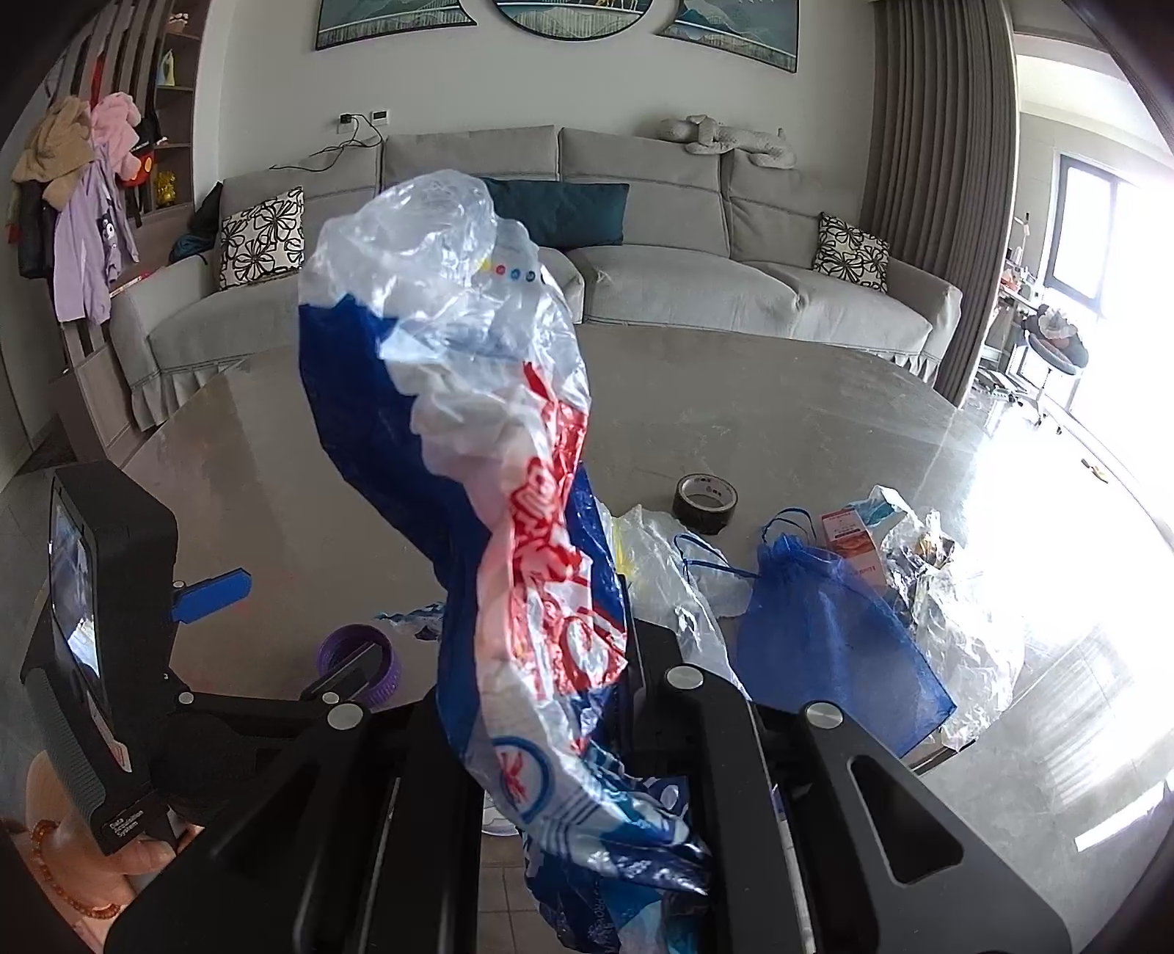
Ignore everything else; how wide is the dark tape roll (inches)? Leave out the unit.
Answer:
1.9
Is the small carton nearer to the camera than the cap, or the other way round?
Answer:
cap
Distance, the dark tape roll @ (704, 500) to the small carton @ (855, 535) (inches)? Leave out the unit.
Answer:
4.5
